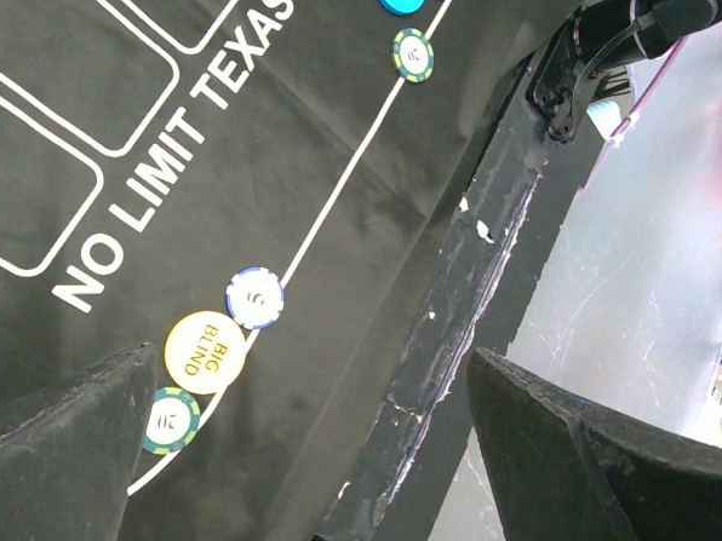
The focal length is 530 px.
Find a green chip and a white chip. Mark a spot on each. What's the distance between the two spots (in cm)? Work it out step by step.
Green chip: at (175, 419), depth: about 31.3 cm
White chip: at (255, 298), depth: about 33.8 cm
Offset in the image plane: about 8.5 cm
Depth offset = 33.8 - 31.3 = 2.5 cm
Total distance = sqrt(offset in the image plane^2 + depth offset^2) = sqrt(8.5^2 + 2.5^2) = 8.9 cm
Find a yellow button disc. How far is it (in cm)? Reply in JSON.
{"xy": [205, 352], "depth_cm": 32.1}
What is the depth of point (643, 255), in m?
0.582
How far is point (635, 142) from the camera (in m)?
0.563
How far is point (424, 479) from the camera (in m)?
0.422
